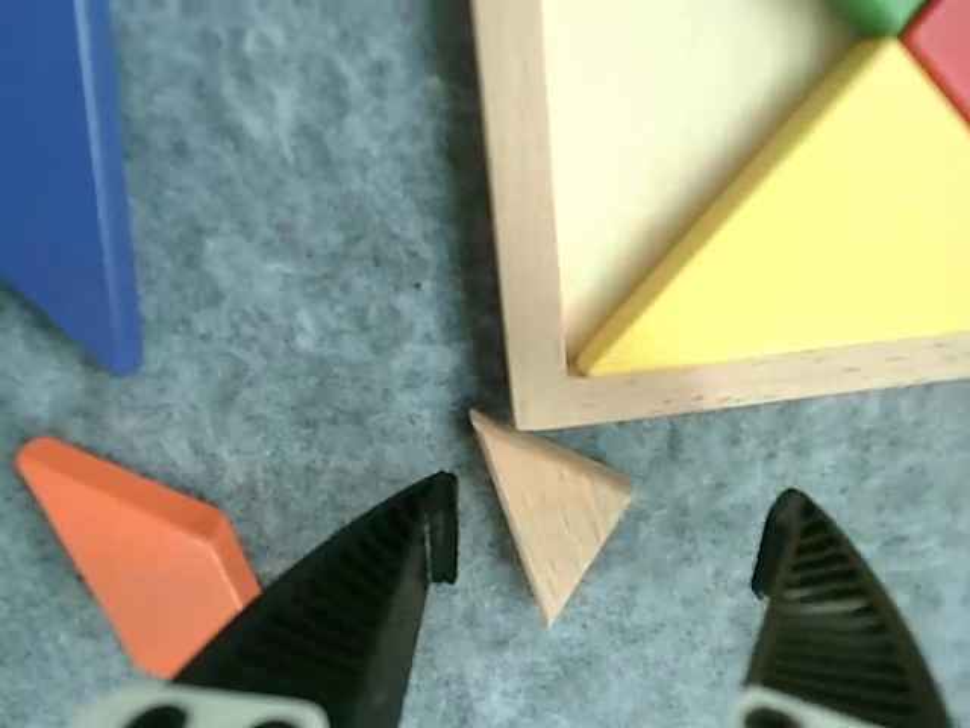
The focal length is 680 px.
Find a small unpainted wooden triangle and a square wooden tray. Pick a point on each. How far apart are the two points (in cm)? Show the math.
Small unpainted wooden triangle: pixel (553, 508), depth ≈ 12.7 cm
Square wooden tray: pixel (508, 197), depth ≈ 10.5 cm
Difference in the image plane ≈ 5.3 cm
Depth difference = 12.7 - 10.5 = 2.2 cm
Straight-line distance = sqrt(difference in the image plane^2 + depth difference^2) = sqrt(5.3^2 + 2.2^2) = 5.7 cm
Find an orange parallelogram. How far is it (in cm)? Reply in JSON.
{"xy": [137, 531], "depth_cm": 11.7}
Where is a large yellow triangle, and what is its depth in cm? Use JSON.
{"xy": [790, 228], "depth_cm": 11.1}
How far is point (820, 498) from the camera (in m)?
0.143
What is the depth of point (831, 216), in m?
0.111
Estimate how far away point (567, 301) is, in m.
0.118
